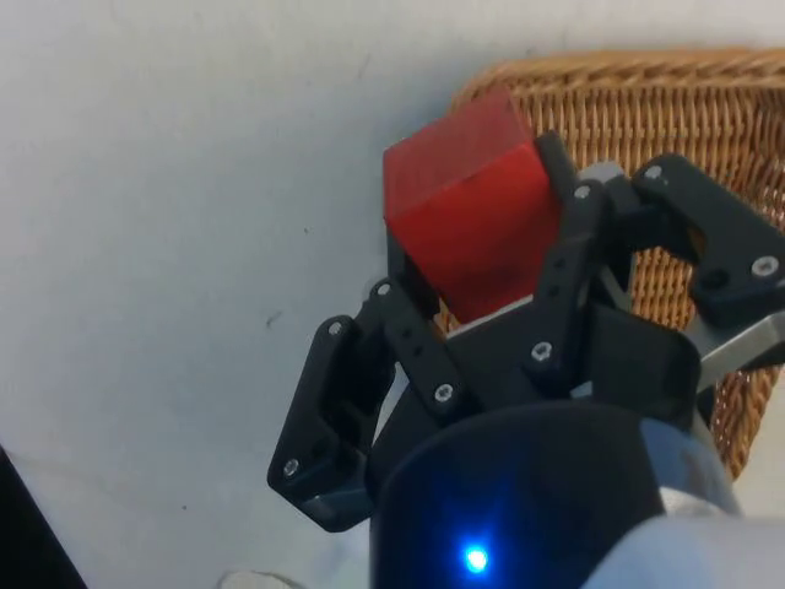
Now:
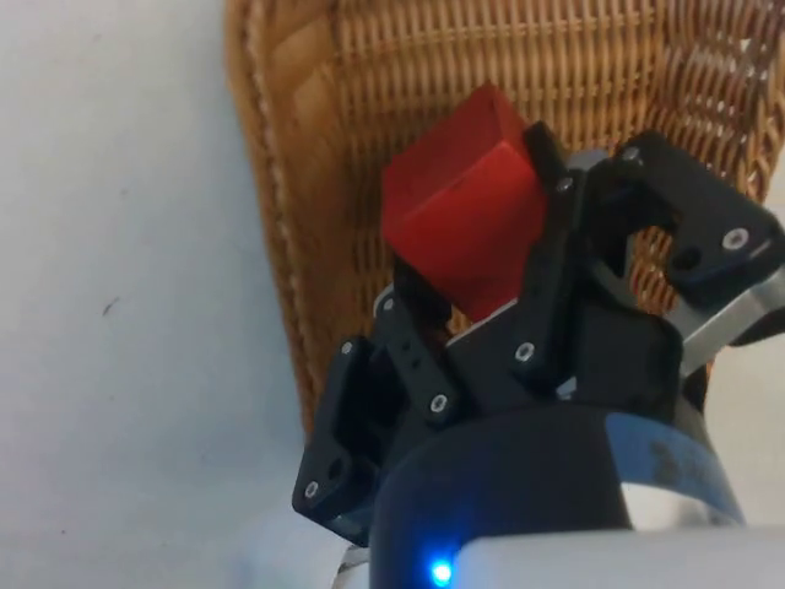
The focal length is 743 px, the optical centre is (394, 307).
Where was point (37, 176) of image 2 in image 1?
[242, 212]
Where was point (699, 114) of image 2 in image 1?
[776, 205]
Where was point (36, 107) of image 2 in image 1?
[255, 161]
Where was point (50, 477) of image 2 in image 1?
[186, 460]
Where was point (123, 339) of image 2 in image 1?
[277, 346]
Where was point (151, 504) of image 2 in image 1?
[265, 490]
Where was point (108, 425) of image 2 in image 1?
[247, 417]
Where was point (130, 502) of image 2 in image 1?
[248, 487]
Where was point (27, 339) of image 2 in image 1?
[199, 340]
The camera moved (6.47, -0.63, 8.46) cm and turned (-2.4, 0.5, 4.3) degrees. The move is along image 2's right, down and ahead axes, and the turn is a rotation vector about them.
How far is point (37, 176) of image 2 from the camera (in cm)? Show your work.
In image 1: (242, 212)
Lens distortion: small
Corrected for the turn = (242, 212) rotated by (2.4, -0.5, -4.3) degrees = (226, 192)
Shift in x = 226 - 37 = 189 px
Pixels from centre = 226 - 394 = -168 px
Depth = (focal length * move right - pixels from centre * move ahead) / shift = (743 * 6.47 - (-168) * 8.46) / 189 = (4807.21 - (-1421.28)) / 189 = 6228.49 / 189 = 33.0 cm
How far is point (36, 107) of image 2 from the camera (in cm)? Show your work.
In image 1: (255, 161)
Lens distortion: small
Corrected for the turn = (255, 161) rotated by (2.4, -0.5, -4.3) degrees = (235, 139)
Shift in x = 235 - 36 = 199 px
Pixels from centre = 235 - 394 = -159 px
Depth = (focal length * move right - pixels from centre * move ahead) / shift = (743 * 6.47 - (-159) * 8.46) / 199 = (4807.21 - (-1345.14)) / 199 = 6152.35 / 199 = 30.9 cm
